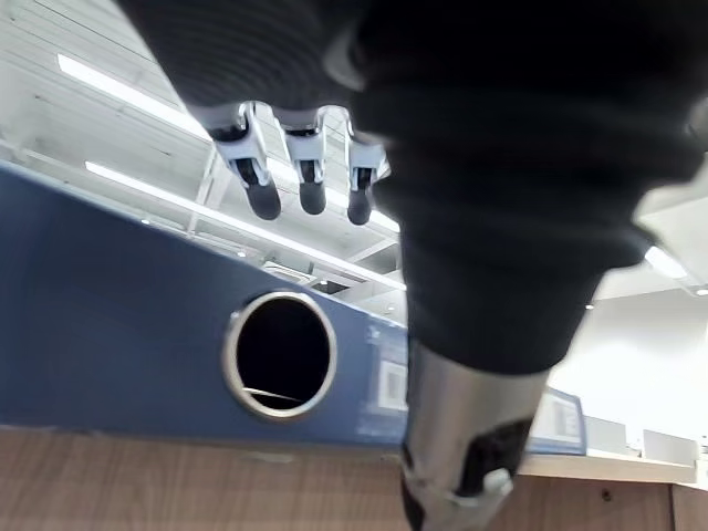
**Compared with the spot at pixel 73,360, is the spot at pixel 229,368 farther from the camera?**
yes

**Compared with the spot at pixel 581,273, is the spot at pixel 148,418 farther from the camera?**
yes

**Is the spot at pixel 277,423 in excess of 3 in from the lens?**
yes

